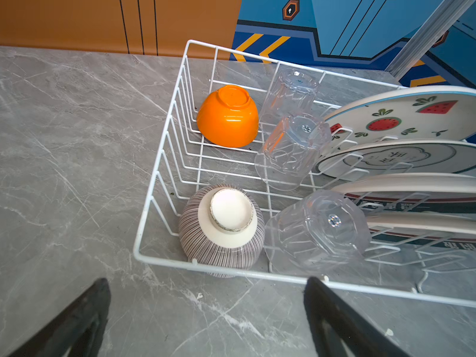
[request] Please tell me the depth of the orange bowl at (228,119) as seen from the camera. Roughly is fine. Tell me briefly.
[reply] Close to 13 inches.
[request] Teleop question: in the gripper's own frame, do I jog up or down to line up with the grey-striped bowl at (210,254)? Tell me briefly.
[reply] Shift down.
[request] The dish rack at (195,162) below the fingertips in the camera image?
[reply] No.
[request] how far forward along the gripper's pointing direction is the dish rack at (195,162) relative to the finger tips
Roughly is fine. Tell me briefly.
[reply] Around 10 inches to go.
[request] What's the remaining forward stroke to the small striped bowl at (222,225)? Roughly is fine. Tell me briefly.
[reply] Roughly 4 inches ahead of the tips.
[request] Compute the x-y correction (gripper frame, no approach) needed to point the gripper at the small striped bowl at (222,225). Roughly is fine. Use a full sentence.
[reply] The gripper should go 1 inch to the right and 2 inches down.
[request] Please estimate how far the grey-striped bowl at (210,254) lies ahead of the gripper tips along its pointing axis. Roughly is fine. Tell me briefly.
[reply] 4 inches along the approach axis.
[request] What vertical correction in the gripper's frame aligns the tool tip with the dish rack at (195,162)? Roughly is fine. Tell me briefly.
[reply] Go 2 inches down.
